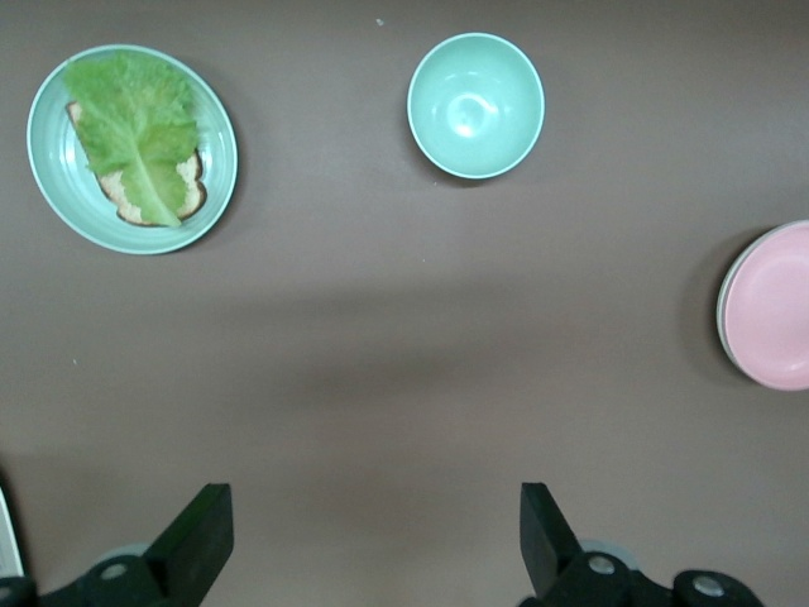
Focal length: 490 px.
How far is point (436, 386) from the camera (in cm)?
58.2
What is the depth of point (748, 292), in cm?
58.0
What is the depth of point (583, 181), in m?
0.55
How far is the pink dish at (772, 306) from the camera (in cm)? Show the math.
True size ≈ 18.1 cm
Edge pixels: (762, 235), (762, 385)
Apparent size = 385 − 235 = 150 px
Depth = focal length × true size / apparent size = 490 × 18.1 / 150 = 59.1 cm
